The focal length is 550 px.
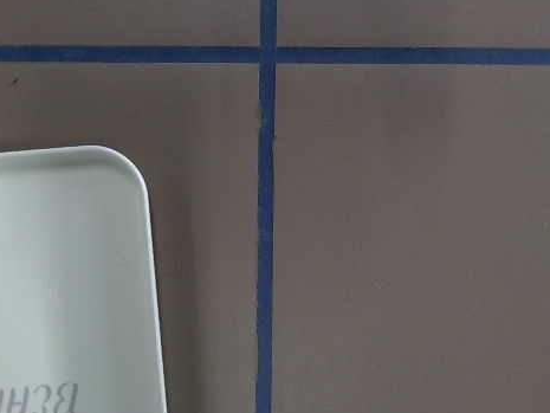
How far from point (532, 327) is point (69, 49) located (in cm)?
34.2

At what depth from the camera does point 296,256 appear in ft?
1.14

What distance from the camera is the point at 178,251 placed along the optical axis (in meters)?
0.35

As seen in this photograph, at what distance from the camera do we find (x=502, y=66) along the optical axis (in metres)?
0.34

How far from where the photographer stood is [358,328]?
34.9 centimetres

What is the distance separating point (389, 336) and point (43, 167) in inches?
9.62

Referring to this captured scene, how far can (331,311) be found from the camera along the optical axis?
34.9 centimetres

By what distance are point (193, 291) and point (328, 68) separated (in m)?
0.17

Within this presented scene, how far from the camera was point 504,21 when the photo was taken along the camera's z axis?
0.34 metres

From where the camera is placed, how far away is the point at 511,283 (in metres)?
0.35

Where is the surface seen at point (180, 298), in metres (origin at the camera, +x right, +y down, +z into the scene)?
(-0.061, 0.059, 0.349)

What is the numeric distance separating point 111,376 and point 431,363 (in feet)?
0.68

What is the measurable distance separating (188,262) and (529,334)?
0.732 feet

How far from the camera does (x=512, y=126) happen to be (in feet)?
1.13

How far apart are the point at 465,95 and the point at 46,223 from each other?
0.28 m

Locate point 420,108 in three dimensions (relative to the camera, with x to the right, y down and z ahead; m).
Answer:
(0.091, -0.061, 0.344)

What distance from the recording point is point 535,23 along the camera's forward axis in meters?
0.34

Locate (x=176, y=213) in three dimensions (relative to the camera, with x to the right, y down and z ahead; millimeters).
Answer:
(-62, 5, 347)
